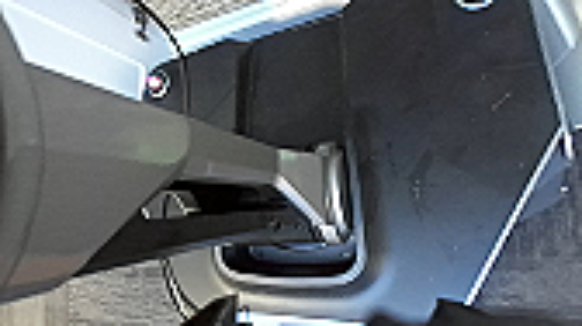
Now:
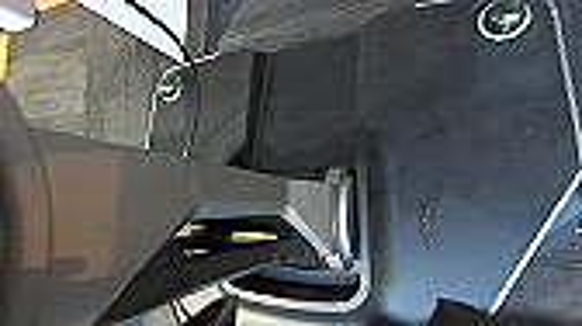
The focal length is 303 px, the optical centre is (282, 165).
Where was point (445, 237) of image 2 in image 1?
[435, 203]
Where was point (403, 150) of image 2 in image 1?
[389, 123]
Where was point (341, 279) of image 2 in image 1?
[337, 255]
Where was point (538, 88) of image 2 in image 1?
[515, 51]
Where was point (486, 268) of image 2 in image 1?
[477, 229]
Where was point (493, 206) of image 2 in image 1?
[480, 168]
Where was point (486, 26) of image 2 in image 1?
out of view
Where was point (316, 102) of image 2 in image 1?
[302, 85]
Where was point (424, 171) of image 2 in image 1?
[411, 141]
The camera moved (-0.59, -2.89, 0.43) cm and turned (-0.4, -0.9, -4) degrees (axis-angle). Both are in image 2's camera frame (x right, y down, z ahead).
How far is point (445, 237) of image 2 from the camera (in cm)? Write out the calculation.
Same point in image 1: (435, 203)
Lens distortion: small
Without the rotation = (435, 203) rotated by (0.4, 0.9, 4) degrees = (438, 212)
Disparity in y = 212 − 237 = -25 px
Pixels from centre = 212 − 165 = 47 px
Depth = (focal length × move down − pixels from centre × move ahead) ÷ disparity = (303 × (-2.89) − 47 × 0.43) ÷ (-25) = (-875.67 − 20.21) ÷ (-25) = -895.88 ÷ (-25) = 35.8 cm
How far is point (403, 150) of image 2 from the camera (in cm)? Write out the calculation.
Same point in image 1: (389, 123)
Lens distortion: small
Without the rotation = (389, 123) rotated by (0.4, 0.9, 4) degrees = (397, 128)
Disparity in y = 128 − 150 = -22 px
Pixels from centre = 128 − 165 = -37 px
Depth = (focal length × move down − pixels from centre × move ahead) ÷ disparity = (303 × (-2.89) − (-37) × 0.43) ÷ (-22) = (-875.67 − (-15.91)) ÷ (-22) = -859.76 ÷ (-22) = 39.1 cm
